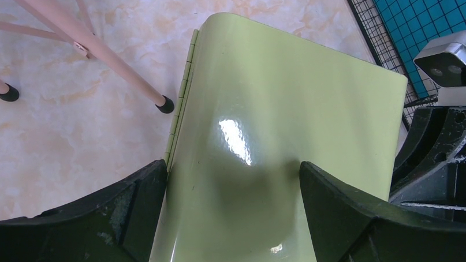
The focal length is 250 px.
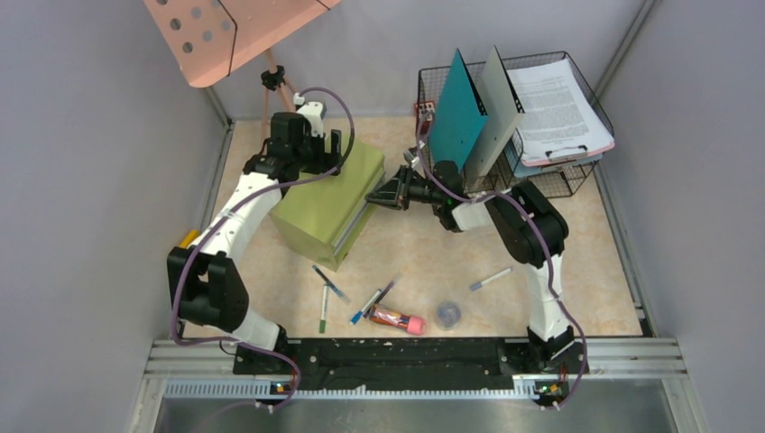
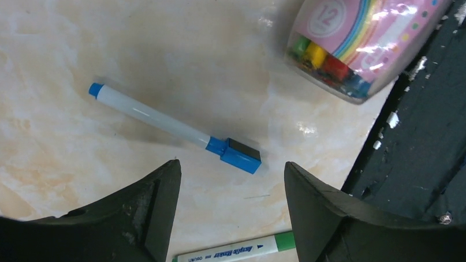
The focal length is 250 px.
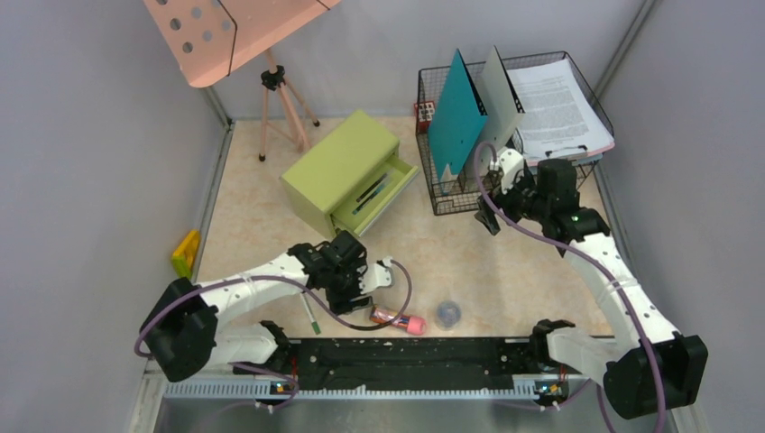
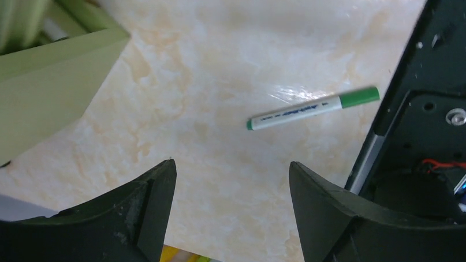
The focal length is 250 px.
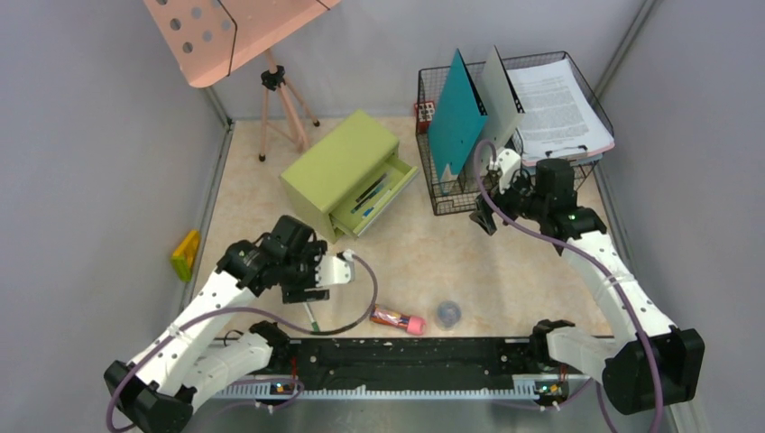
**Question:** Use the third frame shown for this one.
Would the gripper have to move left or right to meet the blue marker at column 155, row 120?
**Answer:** left

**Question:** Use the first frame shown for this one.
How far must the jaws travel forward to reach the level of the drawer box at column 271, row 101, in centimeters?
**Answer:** approx. 2.7 centimetres

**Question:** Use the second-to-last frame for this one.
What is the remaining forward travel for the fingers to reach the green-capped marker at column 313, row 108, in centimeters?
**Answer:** approx. 8.7 centimetres

